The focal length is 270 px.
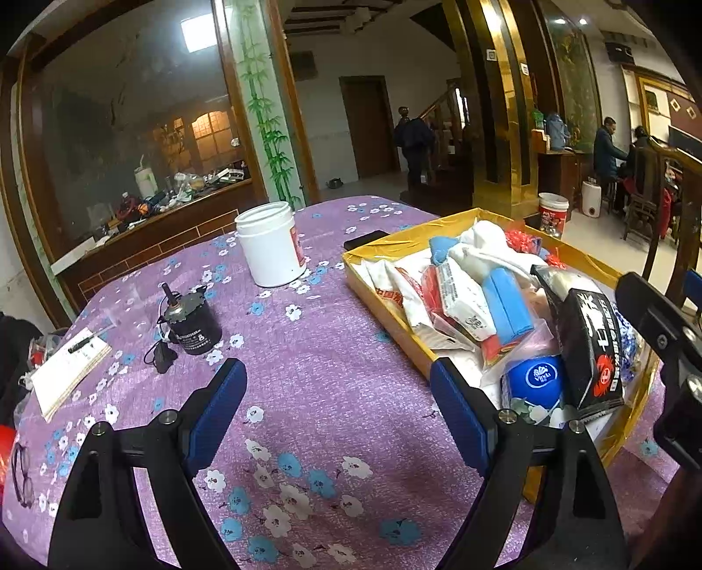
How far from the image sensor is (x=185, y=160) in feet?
3.500

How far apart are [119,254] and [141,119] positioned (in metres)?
0.683

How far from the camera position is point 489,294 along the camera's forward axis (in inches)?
8.03

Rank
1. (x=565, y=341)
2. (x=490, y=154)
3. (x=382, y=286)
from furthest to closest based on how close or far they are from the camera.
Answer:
(x=490, y=154) > (x=382, y=286) > (x=565, y=341)

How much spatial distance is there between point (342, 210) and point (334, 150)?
14.007 feet

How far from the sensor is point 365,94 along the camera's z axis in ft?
13.060

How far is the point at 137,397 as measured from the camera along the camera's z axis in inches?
8.97

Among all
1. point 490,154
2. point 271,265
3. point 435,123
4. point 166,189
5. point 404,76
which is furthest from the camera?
point 404,76

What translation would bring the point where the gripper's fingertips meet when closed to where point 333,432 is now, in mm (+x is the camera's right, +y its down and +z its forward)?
(-2, 72, 47)

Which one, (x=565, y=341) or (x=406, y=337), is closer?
(x=565, y=341)

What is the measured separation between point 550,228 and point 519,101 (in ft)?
3.481

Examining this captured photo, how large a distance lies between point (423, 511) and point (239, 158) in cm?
136.7

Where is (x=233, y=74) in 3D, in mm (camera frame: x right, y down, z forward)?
(-463, -949, 864)

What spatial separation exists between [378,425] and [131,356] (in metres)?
0.344

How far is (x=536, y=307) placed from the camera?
18.6 centimetres

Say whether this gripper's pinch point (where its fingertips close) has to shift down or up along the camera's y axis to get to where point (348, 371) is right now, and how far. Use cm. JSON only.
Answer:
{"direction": "down", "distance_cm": 3.8}

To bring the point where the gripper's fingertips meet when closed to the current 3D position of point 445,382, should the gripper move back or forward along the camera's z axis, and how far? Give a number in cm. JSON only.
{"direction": "back", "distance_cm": 3.9}

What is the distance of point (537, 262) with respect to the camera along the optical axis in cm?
20.2

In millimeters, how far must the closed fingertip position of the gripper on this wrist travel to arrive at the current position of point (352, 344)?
126

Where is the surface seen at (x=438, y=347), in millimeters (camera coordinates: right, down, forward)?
(77, 46, 193)

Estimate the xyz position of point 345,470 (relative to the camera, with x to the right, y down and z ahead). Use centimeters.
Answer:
(0.6, 12.1, 15.0)

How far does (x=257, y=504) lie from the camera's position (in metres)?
0.132

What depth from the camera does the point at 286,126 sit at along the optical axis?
1.180 m

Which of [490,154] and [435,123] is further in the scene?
[435,123]

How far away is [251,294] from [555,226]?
7.832ft

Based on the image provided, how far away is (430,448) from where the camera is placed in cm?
15.0

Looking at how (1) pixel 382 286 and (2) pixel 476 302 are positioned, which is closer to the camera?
(2) pixel 476 302
